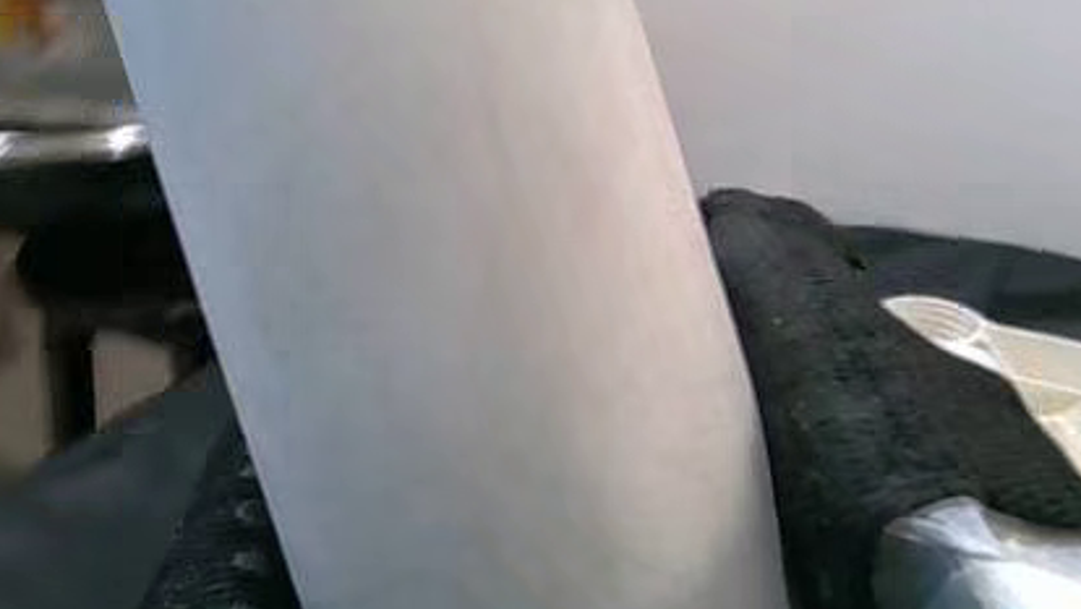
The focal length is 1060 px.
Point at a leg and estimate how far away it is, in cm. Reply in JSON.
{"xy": [403, 205], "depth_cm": 5.7}
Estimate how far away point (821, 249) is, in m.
0.078
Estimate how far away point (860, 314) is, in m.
0.070
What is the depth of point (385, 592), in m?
0.061
